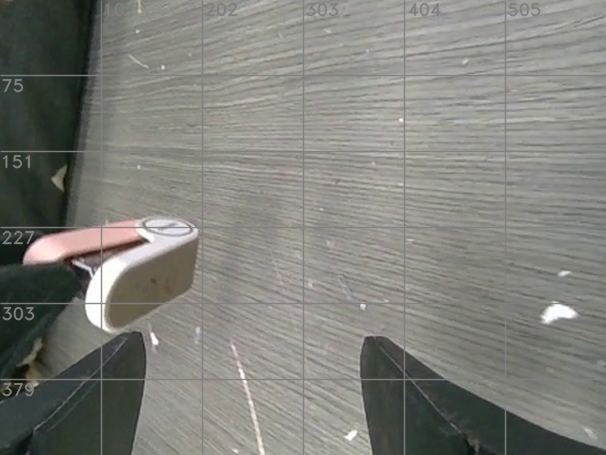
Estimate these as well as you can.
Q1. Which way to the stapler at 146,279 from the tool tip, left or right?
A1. left

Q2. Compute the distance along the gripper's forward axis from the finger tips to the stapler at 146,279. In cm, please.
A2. ~5.1 centimeters

